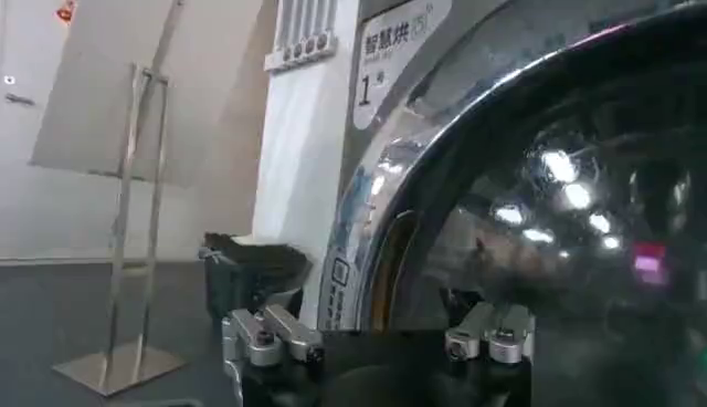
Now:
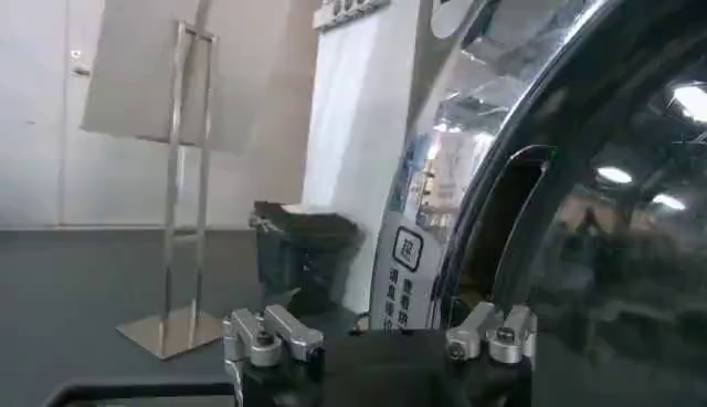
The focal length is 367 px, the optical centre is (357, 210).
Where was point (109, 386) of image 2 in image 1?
out of view
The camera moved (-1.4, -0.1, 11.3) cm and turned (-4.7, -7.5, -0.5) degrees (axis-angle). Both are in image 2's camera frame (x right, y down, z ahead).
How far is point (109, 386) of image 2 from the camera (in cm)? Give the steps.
Match in image 1: out of view, so can't triangulate
Estimated depth ≈ 62.2 cm
